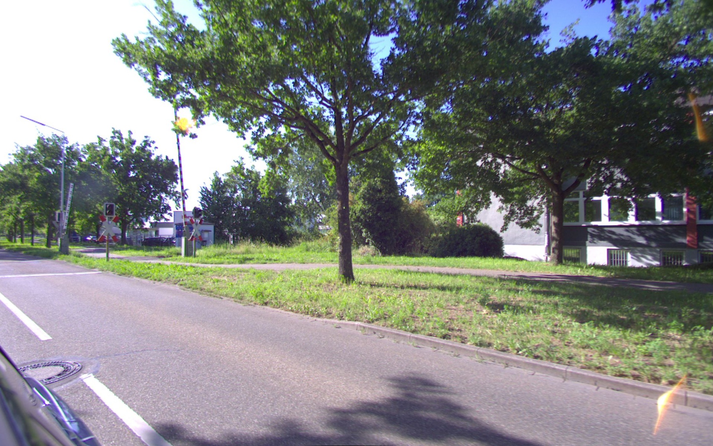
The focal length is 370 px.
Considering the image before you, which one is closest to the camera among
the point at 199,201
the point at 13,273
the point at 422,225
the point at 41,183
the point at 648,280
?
the point at 648,280

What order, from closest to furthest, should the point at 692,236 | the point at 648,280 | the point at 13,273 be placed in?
the point at 648,280, the point at 13,273, the point at 692,236

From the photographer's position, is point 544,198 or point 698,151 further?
point 544,198

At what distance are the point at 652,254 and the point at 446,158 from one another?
1382cm

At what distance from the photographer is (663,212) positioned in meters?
19.1

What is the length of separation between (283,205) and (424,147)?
31793mm

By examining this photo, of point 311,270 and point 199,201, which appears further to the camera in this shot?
point 199,201

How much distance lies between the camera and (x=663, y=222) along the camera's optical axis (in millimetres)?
18960

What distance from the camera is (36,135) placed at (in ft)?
118

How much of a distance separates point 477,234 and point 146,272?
1638cm

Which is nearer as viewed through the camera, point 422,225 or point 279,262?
point 279,262

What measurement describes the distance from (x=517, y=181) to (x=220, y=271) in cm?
1065

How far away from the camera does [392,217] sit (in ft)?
71.1

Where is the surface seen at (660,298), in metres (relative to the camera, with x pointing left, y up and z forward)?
(-6.50, -1.56, 7.79)

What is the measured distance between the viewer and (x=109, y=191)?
127 feet

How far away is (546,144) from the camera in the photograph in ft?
37.6

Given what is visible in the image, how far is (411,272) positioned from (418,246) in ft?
61.4

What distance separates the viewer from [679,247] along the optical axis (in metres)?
18.6

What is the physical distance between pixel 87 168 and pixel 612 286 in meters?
46.1

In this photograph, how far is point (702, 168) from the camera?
43.3ft

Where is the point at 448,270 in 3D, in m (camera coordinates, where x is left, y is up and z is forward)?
(-3.57, -1.74, 13.57)

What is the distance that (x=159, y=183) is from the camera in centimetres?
4355

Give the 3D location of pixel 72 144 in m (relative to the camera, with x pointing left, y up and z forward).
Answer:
(28.90, 7.81, 38.54)
